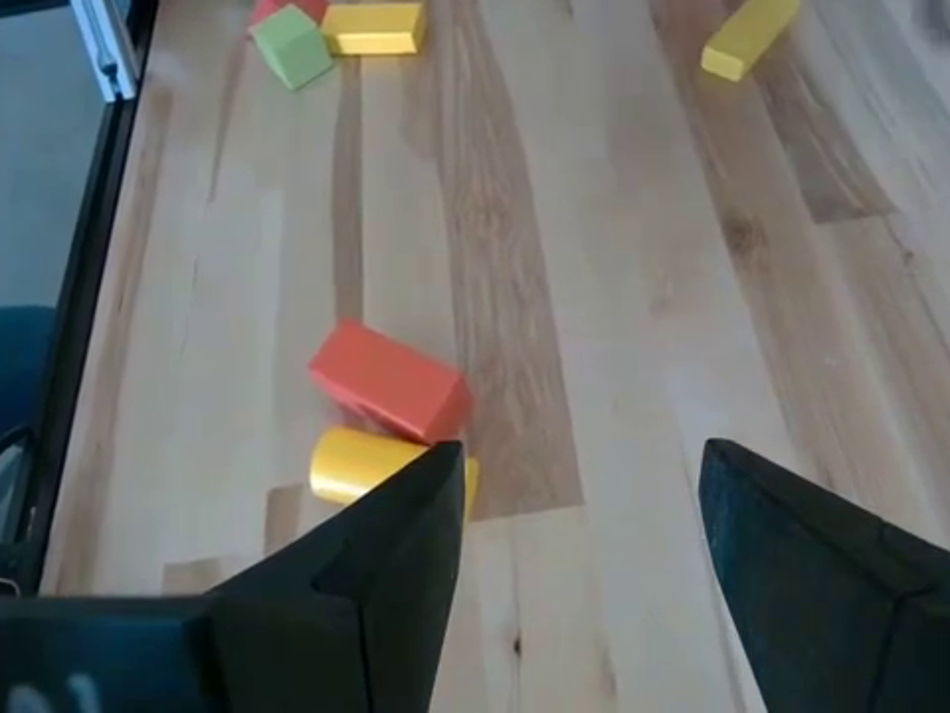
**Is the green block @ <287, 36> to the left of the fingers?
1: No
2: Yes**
2

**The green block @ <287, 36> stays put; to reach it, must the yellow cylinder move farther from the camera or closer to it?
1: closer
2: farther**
2

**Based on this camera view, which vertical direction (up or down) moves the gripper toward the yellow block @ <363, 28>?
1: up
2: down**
1

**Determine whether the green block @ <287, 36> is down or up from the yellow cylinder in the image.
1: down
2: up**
2

